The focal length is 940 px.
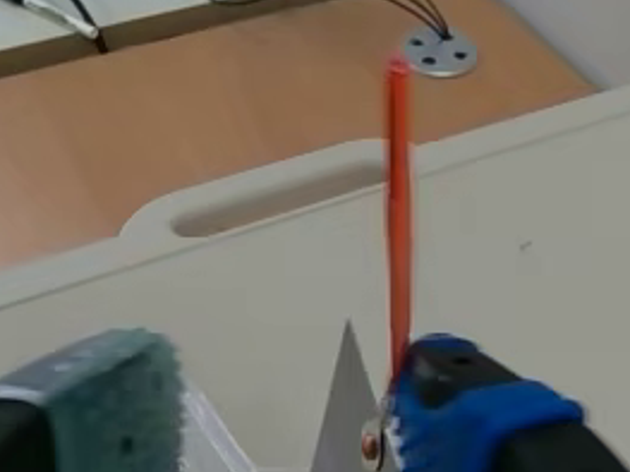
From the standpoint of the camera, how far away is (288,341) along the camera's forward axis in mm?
332

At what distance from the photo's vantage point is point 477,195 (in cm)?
38.9

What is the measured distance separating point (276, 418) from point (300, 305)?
5.0cm

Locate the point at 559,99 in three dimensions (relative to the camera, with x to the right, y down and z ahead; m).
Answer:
(0.212, -0.117, 0.817)

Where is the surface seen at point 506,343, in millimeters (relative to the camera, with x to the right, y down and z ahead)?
(69, 39, 333)

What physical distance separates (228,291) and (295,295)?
2.5cm

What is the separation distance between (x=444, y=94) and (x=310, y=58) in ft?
0.405

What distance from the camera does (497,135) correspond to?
0.415 metres

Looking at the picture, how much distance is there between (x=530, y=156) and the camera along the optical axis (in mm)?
407

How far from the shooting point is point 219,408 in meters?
0.312

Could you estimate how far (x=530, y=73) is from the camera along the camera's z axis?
844 mm

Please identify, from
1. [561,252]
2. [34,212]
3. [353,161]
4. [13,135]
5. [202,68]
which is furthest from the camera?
[202,68]

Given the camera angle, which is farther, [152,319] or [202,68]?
[202,68]

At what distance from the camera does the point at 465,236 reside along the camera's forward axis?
1.222 feet

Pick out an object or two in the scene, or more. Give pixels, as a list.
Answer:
- orange handle (398,219)

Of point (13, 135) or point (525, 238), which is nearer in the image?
point (525, 238)

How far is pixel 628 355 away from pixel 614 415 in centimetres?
2.8

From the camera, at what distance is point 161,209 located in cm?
39.2
